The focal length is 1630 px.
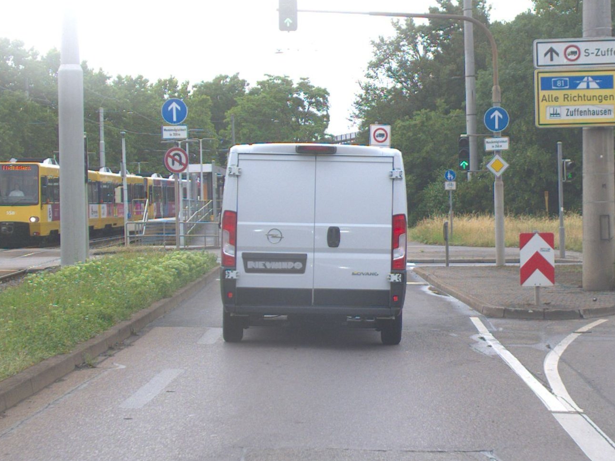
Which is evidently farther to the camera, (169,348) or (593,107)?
(593,107)

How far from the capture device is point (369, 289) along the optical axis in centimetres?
1699

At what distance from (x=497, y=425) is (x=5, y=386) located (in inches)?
144

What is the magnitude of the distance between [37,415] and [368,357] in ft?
17.7

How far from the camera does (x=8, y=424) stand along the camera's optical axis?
11.1m

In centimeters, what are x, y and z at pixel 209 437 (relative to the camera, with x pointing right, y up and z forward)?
(-63, -133, 1055)

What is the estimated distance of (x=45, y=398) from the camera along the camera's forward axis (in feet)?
41.3

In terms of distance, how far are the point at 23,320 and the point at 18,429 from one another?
591 centimetres

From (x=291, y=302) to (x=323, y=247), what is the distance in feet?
2.16

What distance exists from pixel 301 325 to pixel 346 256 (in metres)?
1.25

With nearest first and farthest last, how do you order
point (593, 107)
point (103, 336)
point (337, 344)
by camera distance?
1. point (103, 336)
2. point (337, 344)
3. point (593, 107)

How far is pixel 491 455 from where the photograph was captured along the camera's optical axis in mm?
10075

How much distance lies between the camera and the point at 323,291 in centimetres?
1700

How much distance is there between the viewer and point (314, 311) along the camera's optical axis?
17.0m

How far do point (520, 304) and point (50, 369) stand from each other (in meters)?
10.9

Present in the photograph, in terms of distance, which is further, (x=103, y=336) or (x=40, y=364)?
(x=103, y=336)

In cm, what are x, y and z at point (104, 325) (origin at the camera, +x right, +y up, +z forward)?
(-213, -99, 1711)

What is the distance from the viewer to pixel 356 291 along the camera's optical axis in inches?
669

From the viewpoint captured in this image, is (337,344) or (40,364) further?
(337,344)

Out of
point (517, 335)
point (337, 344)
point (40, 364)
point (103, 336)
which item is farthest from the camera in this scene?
point (517, 335)

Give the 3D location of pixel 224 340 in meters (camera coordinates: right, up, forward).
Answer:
(-0.91, -1.20, 17.84)

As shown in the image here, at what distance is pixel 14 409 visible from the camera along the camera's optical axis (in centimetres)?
1187

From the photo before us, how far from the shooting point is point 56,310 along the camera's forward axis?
19095 mm
